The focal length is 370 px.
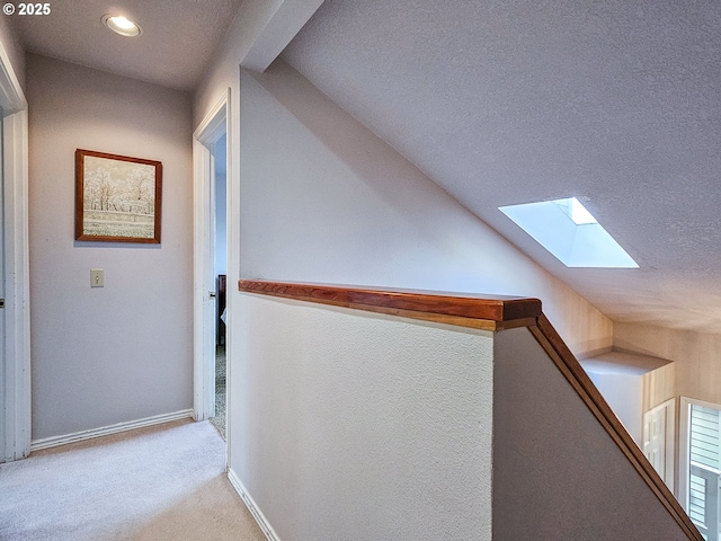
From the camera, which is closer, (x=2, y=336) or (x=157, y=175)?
(x=2, y=336)

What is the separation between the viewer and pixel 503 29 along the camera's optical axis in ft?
4.51

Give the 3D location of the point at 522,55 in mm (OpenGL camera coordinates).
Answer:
(634, 841, -1434)

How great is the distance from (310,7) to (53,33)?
1454mm

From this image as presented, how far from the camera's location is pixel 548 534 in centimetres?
68

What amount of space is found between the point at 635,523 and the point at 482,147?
65.5 inches

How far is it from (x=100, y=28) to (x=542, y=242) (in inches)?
115

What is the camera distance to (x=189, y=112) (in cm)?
250

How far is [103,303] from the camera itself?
88.9 inches

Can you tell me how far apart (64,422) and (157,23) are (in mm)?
2253

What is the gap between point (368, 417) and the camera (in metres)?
0.89

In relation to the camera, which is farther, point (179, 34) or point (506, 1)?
point (179, 34)

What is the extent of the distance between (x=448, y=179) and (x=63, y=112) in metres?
2.32

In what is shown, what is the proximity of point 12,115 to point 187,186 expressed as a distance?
2.94 feet

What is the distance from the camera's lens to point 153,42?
1.91m

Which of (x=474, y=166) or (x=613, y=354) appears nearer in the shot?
(x=474, y=166)

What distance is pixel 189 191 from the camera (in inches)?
99.2

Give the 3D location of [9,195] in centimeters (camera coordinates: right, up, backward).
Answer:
(-182, 39, -189)

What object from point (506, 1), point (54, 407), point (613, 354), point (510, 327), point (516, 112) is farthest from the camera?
point (613, 354)

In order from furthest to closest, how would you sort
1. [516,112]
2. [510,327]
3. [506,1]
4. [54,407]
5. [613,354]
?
[613,354], [54,407], [516,112], [506,1], [510,327]

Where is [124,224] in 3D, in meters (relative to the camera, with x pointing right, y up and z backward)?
(-1.48, 0.29, -2.29)

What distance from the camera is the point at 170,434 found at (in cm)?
229

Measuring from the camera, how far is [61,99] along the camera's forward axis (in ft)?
6.86
